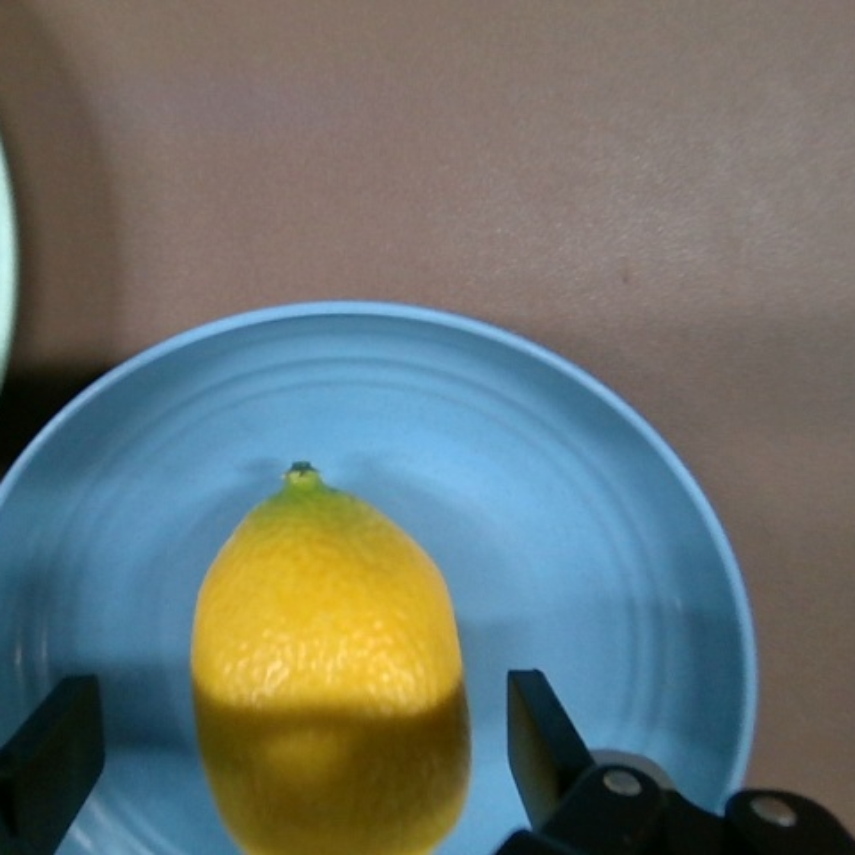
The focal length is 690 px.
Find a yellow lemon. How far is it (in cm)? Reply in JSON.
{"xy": [326, 668], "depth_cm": 12.8}
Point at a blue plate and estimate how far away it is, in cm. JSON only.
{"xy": [579, 535], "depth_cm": 17.5}
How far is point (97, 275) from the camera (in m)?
0.18
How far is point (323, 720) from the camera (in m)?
0.13
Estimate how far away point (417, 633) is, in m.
0.13
